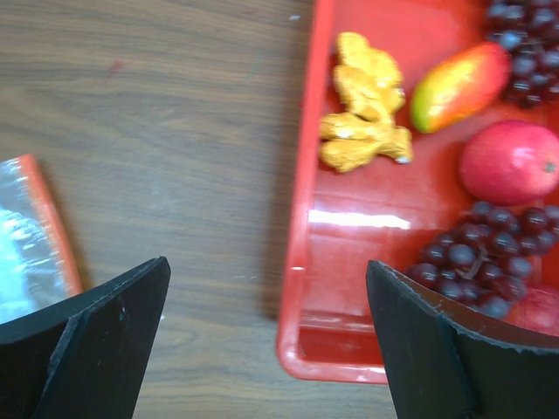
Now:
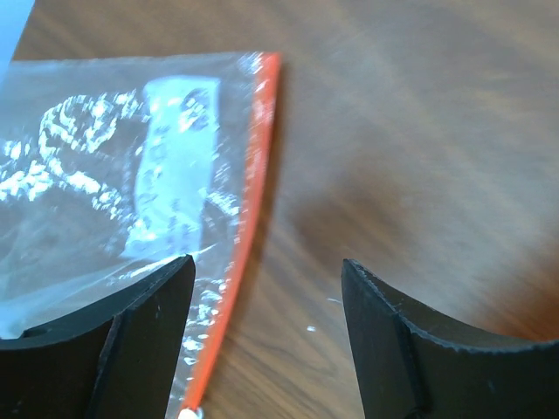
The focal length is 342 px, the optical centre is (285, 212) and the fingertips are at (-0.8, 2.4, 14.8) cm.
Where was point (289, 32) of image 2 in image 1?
[29, 140]
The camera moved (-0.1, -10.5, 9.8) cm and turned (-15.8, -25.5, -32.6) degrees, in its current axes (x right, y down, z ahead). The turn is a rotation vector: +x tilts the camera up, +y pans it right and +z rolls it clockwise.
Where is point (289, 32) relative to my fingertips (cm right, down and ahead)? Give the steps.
In image 1: (29, 140)
Lens distortion: small
With the camera's turn undone = (29, 140) rotated by (15.8, 25.5, 32.6) degrees = (288, -28)
Shift in y = -28 − 32 = -60 px
Pixels from centre = -28 − 212 = -240 px
Depth = (focal length × move down − pixels from centre × move ahead) / shift = (342 × (-10.5) − (-240) × 9.8) / (-60) = (-3591 − (-2352)) / (-60) = -1239 / (-60) = 20.6 cm
Right of the camera = (x − centre x) × depth / focal length = (289 − 285) × 20.6 / 342 = 0.2 cm
Down from the camera = (y − centre y) × depth / focal length = (32 − 212) × 20.6 / 342 = -10.8 cm
From the fingertips = (right, down, depth) − fingertips = (0.2, -10.8, 20.6) − (-0.8, 2.4, 14.8) = (1.0, -13.2, 5.8) cm
Between the fingers? no
